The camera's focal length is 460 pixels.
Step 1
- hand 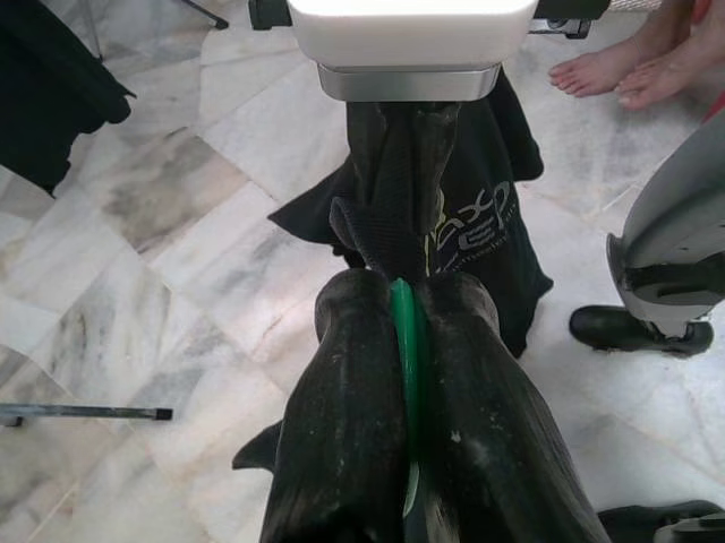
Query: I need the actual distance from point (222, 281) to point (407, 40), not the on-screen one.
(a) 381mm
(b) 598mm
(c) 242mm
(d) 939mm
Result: d
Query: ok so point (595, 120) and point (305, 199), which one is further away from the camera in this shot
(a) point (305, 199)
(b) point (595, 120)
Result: b
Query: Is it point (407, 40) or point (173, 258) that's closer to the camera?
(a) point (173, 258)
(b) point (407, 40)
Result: b
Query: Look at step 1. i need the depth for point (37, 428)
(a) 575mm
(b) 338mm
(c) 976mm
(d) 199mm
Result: c
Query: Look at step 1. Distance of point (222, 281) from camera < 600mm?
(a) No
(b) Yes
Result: a
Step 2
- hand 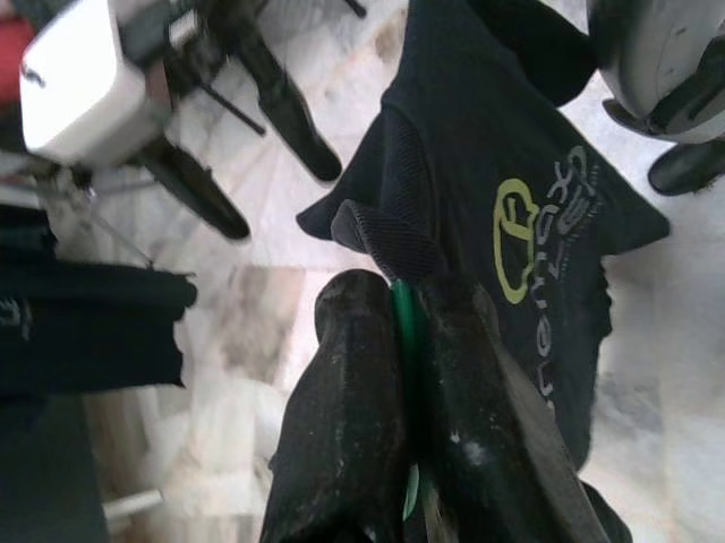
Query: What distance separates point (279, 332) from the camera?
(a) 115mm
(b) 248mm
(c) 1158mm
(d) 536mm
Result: c
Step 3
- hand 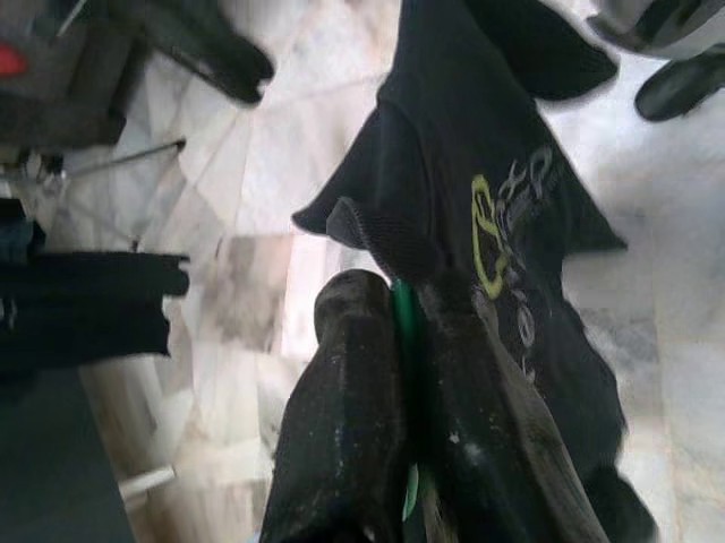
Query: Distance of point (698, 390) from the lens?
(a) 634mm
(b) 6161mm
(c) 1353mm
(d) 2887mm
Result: a
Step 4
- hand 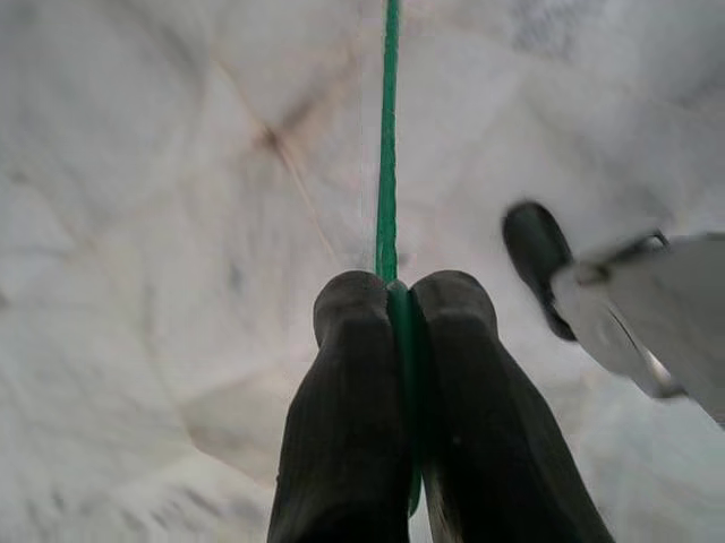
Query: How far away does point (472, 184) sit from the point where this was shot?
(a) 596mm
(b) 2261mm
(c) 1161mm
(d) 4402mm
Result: a
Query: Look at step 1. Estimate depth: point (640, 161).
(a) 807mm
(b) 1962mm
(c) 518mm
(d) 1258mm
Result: a
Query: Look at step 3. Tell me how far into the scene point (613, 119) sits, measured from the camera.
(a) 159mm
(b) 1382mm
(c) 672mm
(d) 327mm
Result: c
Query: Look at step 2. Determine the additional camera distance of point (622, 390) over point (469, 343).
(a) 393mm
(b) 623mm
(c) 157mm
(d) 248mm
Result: b
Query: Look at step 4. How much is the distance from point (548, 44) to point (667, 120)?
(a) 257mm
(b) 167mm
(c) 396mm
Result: b
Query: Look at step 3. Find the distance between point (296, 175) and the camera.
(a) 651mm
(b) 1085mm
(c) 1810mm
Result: b
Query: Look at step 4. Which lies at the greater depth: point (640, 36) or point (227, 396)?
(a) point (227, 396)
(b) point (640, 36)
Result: a
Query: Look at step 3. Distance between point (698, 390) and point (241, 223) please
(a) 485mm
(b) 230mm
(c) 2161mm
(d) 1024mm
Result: d
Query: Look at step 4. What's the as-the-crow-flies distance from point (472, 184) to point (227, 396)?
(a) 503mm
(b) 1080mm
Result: a
